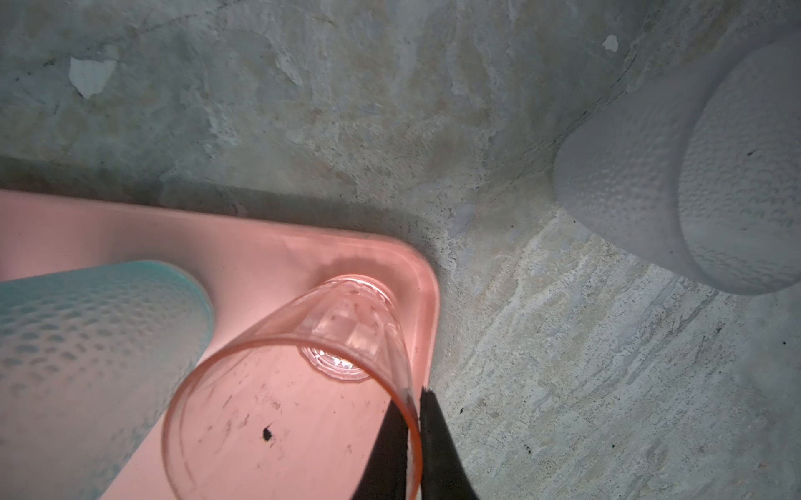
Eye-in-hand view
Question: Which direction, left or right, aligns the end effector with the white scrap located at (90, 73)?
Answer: left

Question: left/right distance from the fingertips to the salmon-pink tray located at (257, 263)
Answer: left 0.080 meters

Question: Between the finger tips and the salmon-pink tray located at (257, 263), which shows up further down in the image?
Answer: the finger tips

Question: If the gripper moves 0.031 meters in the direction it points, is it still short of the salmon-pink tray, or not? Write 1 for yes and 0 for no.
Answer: 1

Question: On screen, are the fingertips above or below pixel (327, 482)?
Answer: above

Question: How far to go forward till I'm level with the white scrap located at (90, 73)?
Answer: 0.078 meters

